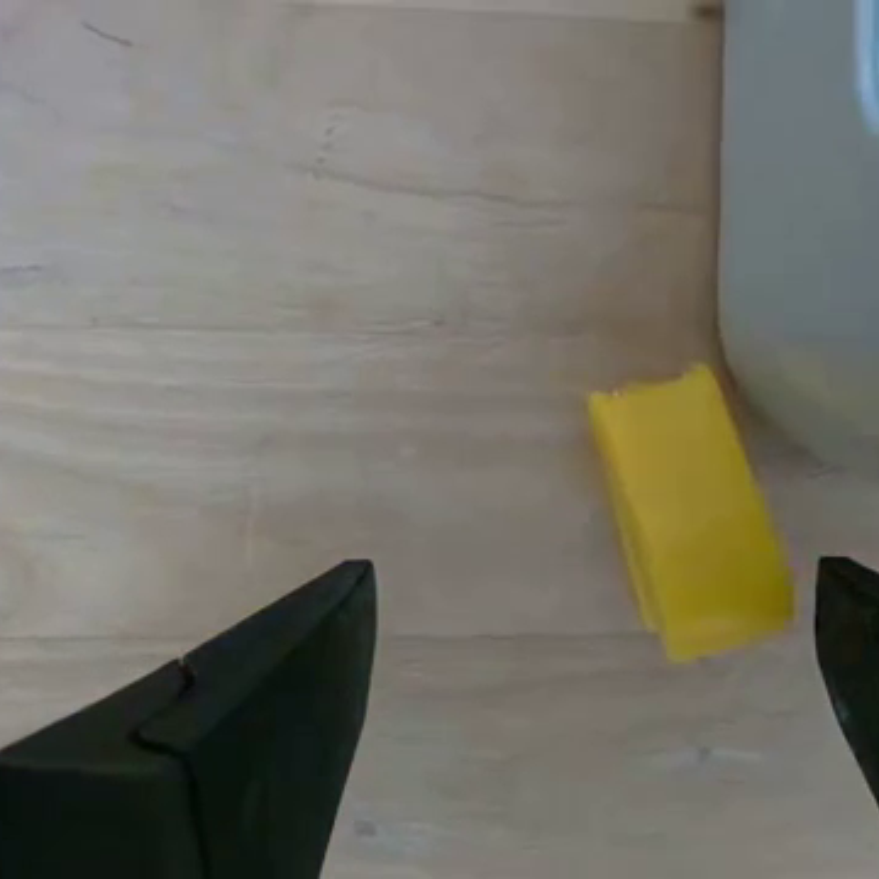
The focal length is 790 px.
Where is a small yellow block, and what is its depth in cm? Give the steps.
Position in the image: (687, 516)
Opposite edges: (657, 382), (730, 648)
Size in pixels = sqrt((730 - 657)^2 + (648 - 382)^2) = 276 px
Actual size: about 3.7 cm
Depth = focal length * actual size / size in pixels = 790 * 3.7 / 276 = 10.6 cm
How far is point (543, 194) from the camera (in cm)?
11.9
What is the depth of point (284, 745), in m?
0.076
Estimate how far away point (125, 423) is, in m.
0.119
